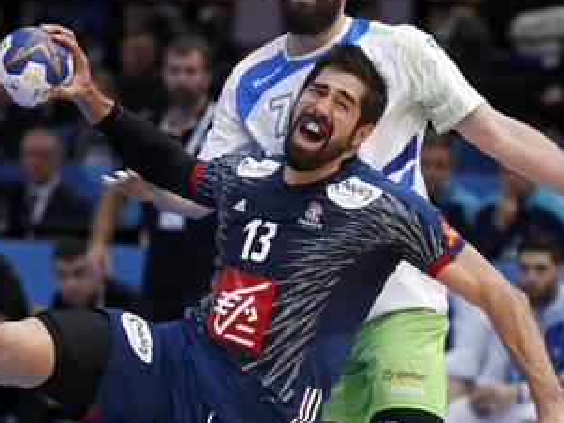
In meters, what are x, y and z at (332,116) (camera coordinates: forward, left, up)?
(5.82, -0.14, 0.27)

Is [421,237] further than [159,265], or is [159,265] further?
[159,265]

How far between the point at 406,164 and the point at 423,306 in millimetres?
459

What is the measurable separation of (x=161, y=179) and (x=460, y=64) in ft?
22.3

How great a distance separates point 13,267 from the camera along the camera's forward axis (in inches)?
468

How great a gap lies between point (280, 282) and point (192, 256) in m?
3.72

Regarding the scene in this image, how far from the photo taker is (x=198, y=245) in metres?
9.46

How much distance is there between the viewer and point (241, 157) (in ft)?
20.2

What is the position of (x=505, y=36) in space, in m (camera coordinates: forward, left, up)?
(13.58, -1.46, 1.15)

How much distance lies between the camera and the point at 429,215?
5790 mm

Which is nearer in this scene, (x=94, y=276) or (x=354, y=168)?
(x=354, y=168)

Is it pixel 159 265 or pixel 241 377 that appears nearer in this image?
pixel 241 377

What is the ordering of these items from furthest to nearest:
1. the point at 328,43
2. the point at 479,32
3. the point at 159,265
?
the point at 479,32
the point at 159,265
the point at 328,43

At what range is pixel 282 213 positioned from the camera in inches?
231

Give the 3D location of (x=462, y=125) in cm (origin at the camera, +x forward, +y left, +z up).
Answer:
(667, -58, 28)

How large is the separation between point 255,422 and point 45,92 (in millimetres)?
1166

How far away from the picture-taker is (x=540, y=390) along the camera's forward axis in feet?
18.1

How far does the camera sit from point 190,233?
9512 mm

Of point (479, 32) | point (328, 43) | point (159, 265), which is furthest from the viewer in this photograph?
point (479, 32)

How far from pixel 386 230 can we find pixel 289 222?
28 centimetres

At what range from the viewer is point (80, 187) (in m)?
12.7

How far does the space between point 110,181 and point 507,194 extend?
461 cm

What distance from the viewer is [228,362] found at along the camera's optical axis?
585 centimetres
